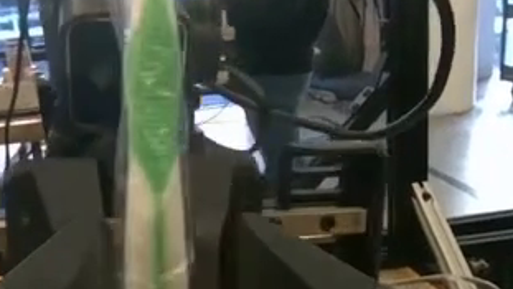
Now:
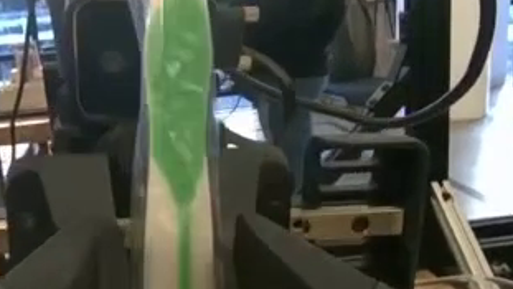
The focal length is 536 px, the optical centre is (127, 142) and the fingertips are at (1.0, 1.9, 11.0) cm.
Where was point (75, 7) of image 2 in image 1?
[67, 28]
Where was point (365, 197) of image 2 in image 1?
[333, 199]
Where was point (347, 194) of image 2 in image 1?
[315, 196]
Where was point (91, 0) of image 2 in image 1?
[81, 22]
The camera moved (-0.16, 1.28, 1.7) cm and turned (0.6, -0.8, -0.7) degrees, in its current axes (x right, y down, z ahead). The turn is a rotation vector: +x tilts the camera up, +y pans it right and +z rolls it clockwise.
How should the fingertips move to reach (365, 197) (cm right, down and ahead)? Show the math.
Same point in image 1: (333, 199)
Lens distortion: small
With the camera's turn undone = (333, 199) rotated by (-0.6, 0.8, 0.7) degrees = (341, 208)
Parallax in x = 341 - 365 = -24 px
Pixels from centre = 341 - 127 = 214 px
Depth = (focal length · move right - pixels from centre · move ahead) / parallax = (536 · (-0.16) - 214 · 1.7) / (-24) = (-85.76 - 363.8) / (-24) = -449.56 / (-24) = 18.7 cm
Right of the camera = (x - centre x) · depth / focal length = (365 - 127) · 18.7 / 536 = 8.3 cm
Down from the camera = (y - centre y) · depth / focal length = (197 - 142) · 18.7 / 536 = 1.9 cm
From the fingertips = (right, down, depth) - fingertips = (8.3, 1.9, 18.7) - (1.0, 1.9, 11.0) = (7.3, 0.0, 7.7) cm
Between the fingers? no
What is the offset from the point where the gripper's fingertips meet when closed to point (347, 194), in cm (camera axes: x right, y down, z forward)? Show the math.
Same point in image 1: (315, 196)
Lens distortion: small
With the camera's turn undone = (315, 196) rotated by (-0.6, 0.8, 0.7) degrees = (323, 204)
Parallax in x = 323 - 347 = -24 px
Pixels from centre = 323 - 127 = 196 px
Depth = (focal length · move right - pixels from centre · move ahead) / parallax = (536 · (-0.16) - 196 · 1.7) / (-24) = (-85.76 - 333.2) / (-24) = -418.96 / (-24) = 17.5 cm
Right of the camera = (x - centre x) · depth / focal length = (347 - 127) · 17.5 / 536 = 7.2 cm
Down from the camera = (y - centre y) · depth / focal length = (194 - 142) · 17.5 / 536 = 1.7 cm
From the fingertips = (right, down, depth) - fingertips = (7.2, 1.7, 17.5) - (1.0, 1.9, 11.0) = (6.2, -0.2, 6.5) cm
Between the fingers? no
